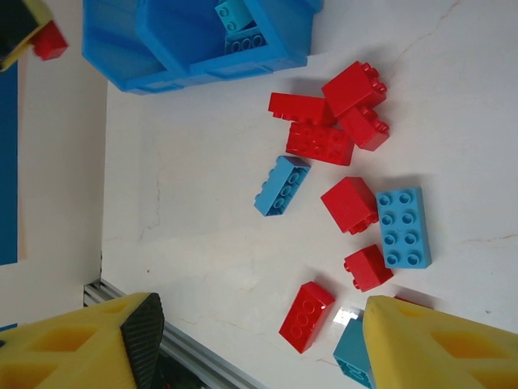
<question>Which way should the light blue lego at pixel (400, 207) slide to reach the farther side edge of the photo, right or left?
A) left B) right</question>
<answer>A</answer>
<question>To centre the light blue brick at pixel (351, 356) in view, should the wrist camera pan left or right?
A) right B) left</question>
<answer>A</answer>
